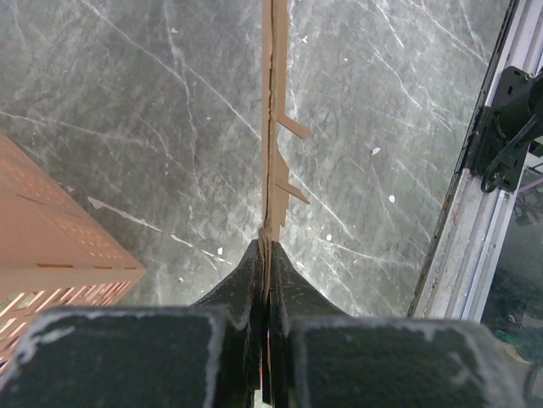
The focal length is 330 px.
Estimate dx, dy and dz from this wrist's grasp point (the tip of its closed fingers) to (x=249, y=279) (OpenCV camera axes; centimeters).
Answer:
(-0.8, 0.2, -5.2)

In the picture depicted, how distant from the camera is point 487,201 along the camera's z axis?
0.476m

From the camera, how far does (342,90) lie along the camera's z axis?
481 mm

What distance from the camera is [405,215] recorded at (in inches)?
17.98

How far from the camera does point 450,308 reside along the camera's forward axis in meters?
0.440

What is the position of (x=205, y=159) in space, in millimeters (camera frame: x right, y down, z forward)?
(-85, -61, 436)

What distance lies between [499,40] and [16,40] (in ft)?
2.358

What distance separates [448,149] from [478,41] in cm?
20.2

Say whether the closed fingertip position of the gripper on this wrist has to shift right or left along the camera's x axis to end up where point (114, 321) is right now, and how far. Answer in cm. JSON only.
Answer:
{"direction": "left", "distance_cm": 1.7}

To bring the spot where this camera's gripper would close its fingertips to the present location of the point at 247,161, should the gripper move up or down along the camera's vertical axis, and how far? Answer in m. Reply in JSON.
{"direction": "up", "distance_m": 0.079}

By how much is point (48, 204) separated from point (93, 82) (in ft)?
0.718

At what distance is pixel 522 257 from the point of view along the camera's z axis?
0.905 meters

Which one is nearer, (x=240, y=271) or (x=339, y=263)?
(x=240, y=271)

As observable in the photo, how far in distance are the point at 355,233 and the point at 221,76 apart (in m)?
0.283

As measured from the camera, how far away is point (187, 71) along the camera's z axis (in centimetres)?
45.7

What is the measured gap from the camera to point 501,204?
47.8 cm

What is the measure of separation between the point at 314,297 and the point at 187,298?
0.348 metres

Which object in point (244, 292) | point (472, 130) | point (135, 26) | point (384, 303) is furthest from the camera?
point (472, 130)

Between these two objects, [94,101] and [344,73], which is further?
[344,73]

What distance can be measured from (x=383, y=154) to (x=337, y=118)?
82 millimetres

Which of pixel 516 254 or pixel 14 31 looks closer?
pixel 14 31

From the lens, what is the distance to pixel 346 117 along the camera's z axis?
1.553 feet

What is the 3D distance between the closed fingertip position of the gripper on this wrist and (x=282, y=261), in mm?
36

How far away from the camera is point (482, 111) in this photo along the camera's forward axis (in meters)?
0.503

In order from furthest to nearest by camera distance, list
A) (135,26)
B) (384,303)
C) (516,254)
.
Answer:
(516,254) > (135,26) > (384,303)

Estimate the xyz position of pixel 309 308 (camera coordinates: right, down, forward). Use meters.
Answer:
(0.009, 0.023, 0.077)

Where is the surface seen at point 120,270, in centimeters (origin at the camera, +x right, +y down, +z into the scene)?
(-13.8, 5.9, 30.2)
